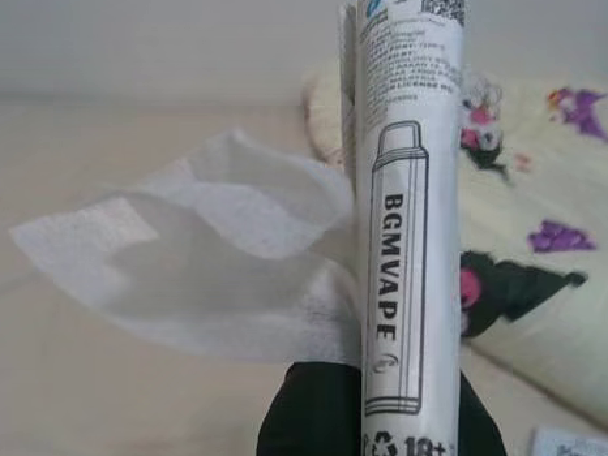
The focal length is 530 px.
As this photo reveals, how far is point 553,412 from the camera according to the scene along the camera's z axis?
0.489 meters

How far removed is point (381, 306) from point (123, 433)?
1.397 feet

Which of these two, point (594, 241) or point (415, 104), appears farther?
point (594, 241)

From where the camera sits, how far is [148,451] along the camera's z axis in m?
0.422

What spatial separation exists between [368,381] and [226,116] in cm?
81.7

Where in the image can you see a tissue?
(198, 259)

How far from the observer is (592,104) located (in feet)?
2.886

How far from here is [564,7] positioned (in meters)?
0.857

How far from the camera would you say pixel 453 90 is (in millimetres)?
90

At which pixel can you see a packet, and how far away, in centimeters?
[409,226], 7.4 centimeters

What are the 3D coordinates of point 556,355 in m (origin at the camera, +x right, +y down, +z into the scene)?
(0.230, 0.116, 0.477)

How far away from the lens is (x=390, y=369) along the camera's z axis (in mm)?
65

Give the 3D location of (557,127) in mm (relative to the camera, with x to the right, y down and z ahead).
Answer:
(406, -161, 855)

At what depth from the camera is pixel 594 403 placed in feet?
1.539

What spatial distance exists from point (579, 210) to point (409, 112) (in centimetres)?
68.7

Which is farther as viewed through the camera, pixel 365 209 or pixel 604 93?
pixel 604 93

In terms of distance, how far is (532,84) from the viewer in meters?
0.896

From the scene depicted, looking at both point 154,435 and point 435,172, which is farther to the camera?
point 154,435

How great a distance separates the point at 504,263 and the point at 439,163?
0.456 m
